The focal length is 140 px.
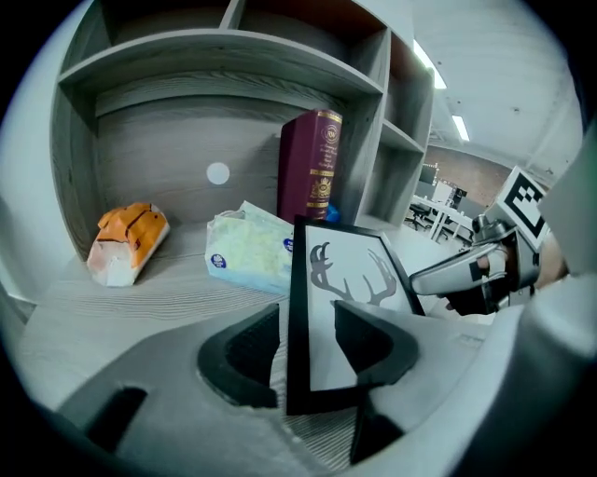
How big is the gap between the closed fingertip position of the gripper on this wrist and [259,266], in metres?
0.069

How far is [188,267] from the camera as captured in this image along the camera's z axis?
0.173 meters

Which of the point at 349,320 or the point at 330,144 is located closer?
the point at 349,320

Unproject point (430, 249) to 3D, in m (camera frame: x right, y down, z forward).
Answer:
(0.418, 0.044, 0.369)

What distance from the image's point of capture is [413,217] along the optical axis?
2861 mm

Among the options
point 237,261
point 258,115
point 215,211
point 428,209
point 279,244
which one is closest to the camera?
point 237,261

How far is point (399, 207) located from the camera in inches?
17.43

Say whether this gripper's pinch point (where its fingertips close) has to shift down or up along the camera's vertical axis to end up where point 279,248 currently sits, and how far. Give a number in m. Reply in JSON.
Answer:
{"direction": "up", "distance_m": 0.039}

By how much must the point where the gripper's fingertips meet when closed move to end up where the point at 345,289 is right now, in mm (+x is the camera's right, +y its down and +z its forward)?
(31, -4, 12)

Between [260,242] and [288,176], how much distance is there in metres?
0.151

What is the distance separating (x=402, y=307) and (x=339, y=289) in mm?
77

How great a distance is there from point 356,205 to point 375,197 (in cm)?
25.9

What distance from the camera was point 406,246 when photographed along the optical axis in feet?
1.153

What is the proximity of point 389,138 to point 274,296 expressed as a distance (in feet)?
1.531

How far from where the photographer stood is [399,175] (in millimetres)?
423

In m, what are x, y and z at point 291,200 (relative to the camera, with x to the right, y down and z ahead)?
(-0.021, -0.064, 0.252)

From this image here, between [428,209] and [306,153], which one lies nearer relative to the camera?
[306,153]

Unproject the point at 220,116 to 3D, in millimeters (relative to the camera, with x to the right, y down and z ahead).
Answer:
(-168, -243, 212)

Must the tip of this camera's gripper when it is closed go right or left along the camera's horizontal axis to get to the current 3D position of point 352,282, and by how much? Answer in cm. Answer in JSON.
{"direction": "right", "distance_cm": 3.9}

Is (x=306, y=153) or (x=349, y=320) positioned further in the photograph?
(x=306, y=153)

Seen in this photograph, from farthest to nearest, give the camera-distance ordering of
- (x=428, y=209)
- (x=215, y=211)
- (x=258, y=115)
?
1. (x=428, y=209)
2. (x=215, y=211)
3. (x=258, y=115)

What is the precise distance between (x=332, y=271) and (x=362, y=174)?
258 millimetres

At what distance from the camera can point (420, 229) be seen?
2763mm

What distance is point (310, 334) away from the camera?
0.095 metres

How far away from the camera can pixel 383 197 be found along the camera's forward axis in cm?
49.8

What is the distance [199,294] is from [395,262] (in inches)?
9.50

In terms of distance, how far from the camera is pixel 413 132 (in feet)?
1.113
